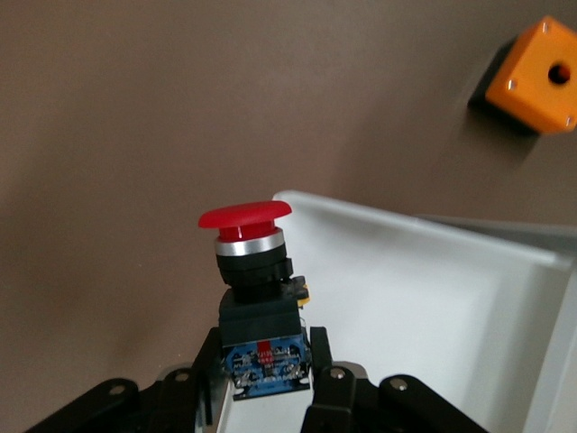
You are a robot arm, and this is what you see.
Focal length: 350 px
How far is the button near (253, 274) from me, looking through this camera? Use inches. 5.4 inches
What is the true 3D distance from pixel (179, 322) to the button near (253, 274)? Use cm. 28.8 centimeters
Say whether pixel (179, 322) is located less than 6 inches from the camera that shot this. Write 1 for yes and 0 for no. 0
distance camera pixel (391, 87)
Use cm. 37.2 centimeters
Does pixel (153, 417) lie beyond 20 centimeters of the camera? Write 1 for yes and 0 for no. 0
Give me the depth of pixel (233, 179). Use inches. 14.8 inches
